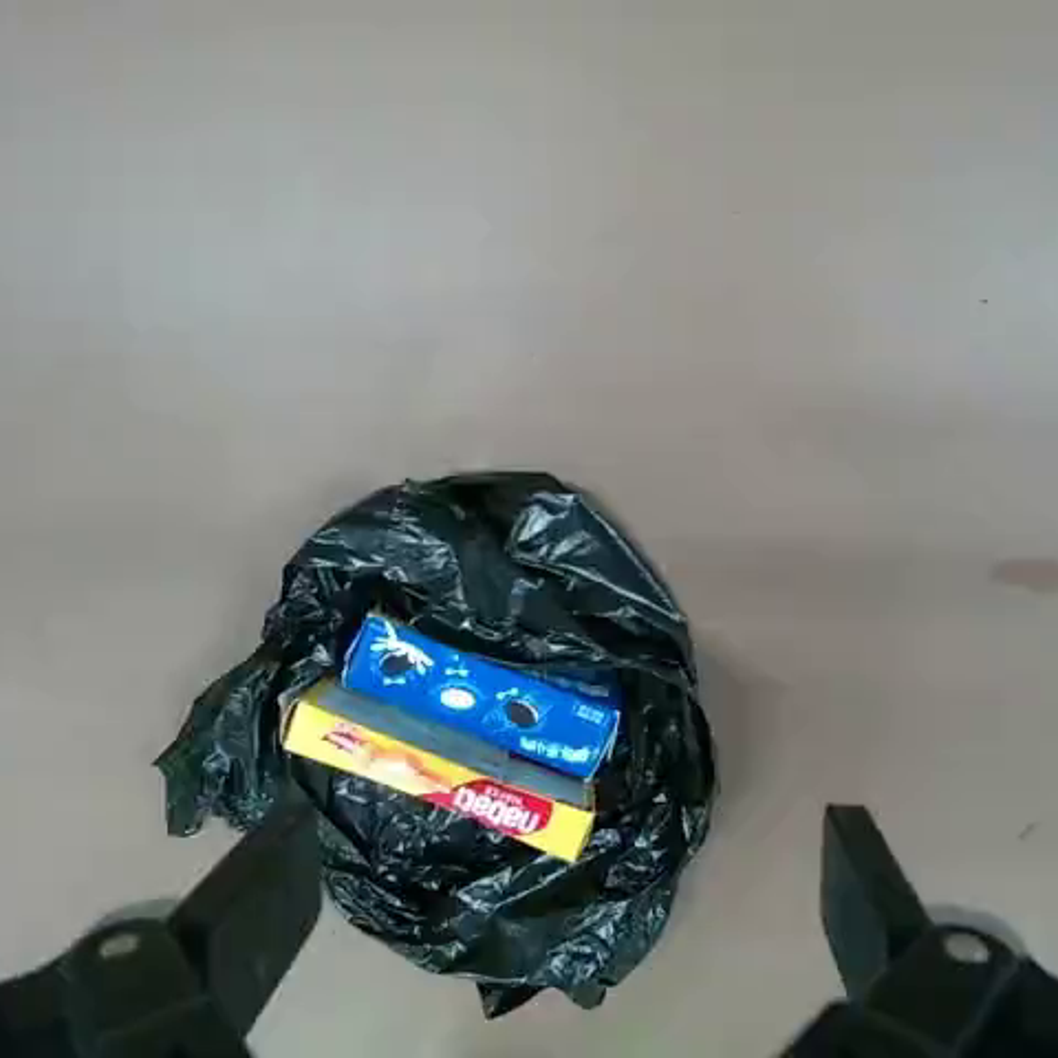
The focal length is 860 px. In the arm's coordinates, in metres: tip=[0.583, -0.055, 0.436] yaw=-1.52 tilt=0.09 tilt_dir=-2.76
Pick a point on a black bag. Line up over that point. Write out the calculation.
Black bag: at (508, 567)
Going straight down, the gripper lands at: (601, 483)
Gap right in the image ≈ -0.054 m
Gap up in the image ≈ -0.035 m
Image right, in the arm's axes = (cos(yaw), sin(yaw)) = (cos(-1.52), sin(-1.52)) = (0.051, -0.999)
Image up, in the arm's axes = (-sin(yaw), cos(yaw)) = (0.999, 0.051)
Move = gap right × image right + gap up × image up = -0.054 × (0.051, -0.999) + (-0.035) × (0.999, 0.051) = (-0.038, 0.052) m
New position = tip + move = (0.583, -0.055) + (-0.038, 0.052) = (0.545, -0.003) m
Distance to move = √((-0.038)² + 0.052²) = 0.064 m
Lined up to begin with (within 0.02 m)? 0.064 ≥ 0.02, so no
